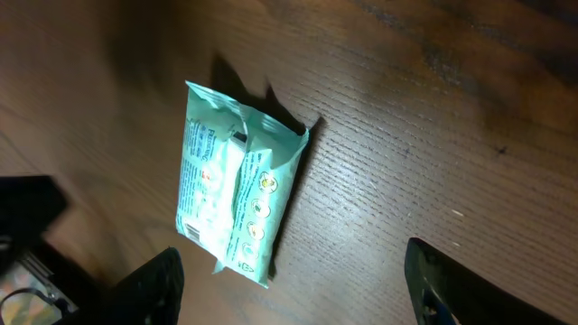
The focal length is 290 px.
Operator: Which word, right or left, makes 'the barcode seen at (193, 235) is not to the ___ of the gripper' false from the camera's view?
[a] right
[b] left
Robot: [b]
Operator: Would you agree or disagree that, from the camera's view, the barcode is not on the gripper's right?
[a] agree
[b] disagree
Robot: [a]
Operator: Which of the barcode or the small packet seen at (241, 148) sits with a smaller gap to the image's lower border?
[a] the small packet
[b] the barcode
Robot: [b]
